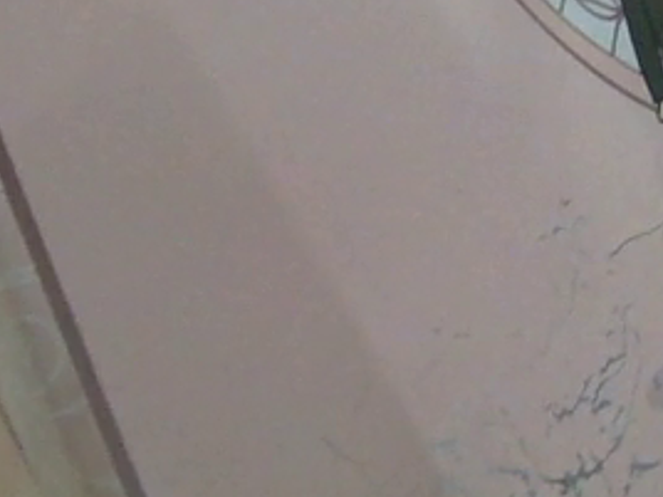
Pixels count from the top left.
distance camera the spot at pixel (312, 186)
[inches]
3.8 inches

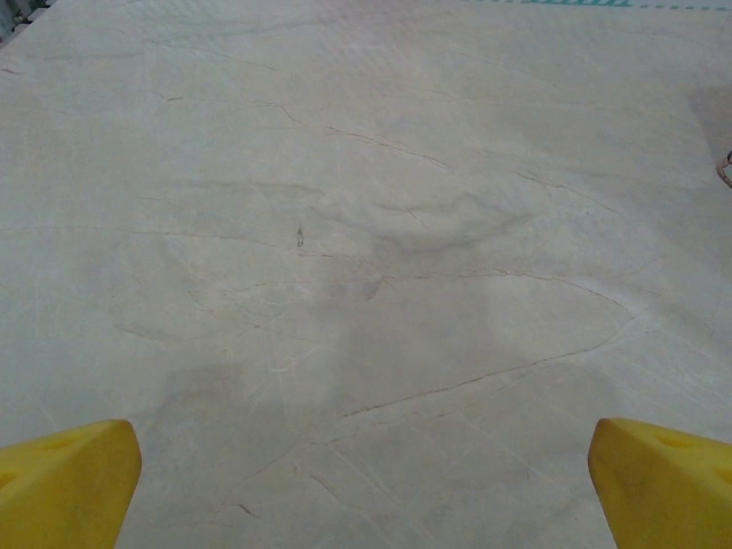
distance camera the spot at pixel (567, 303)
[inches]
7.0 inches

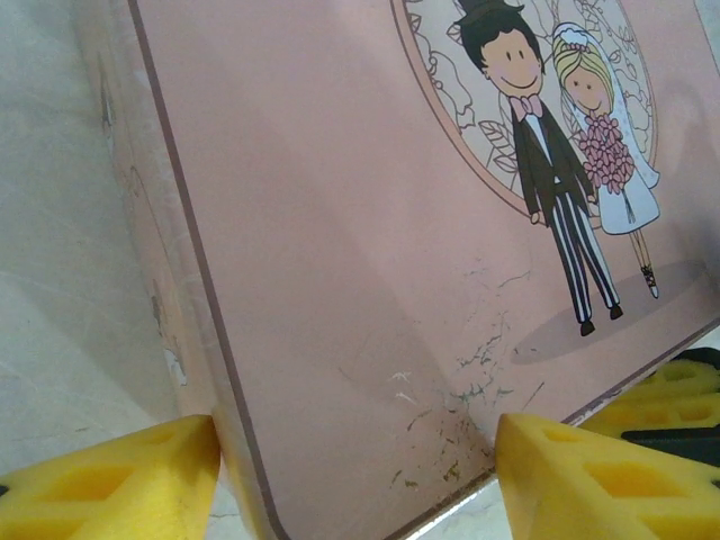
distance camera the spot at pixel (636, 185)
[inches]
5.7 inches

